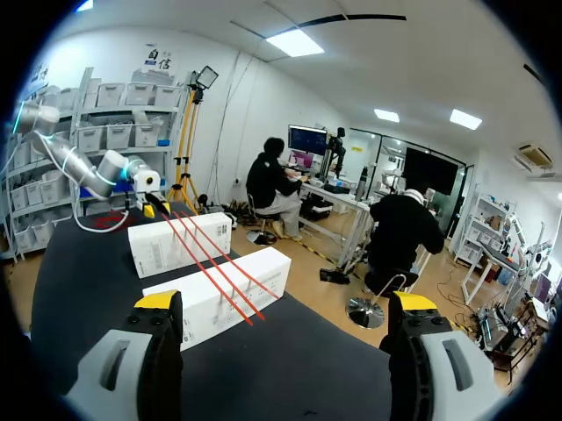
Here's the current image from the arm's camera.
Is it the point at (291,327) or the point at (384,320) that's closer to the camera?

point at (291,327)

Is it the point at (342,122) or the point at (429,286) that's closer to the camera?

point at (429,286)

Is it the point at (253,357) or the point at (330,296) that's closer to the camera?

point at (253,357)

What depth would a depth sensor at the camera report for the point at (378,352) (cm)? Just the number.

27

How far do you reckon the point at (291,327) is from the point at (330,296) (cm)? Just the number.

133

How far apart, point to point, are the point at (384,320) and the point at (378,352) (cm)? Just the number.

130

